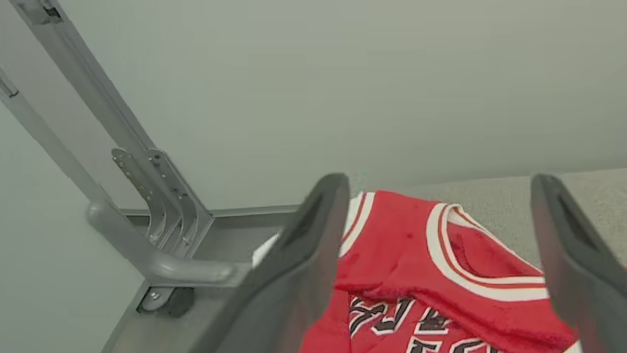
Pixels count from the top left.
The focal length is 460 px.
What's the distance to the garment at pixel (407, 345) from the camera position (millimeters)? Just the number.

271

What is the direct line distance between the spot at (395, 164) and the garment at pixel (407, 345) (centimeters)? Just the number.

39.2

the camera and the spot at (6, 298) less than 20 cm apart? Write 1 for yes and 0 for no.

0

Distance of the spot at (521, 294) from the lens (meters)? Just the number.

0.266

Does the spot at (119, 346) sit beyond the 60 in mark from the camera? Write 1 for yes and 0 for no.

0

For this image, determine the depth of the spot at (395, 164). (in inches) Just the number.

25.2

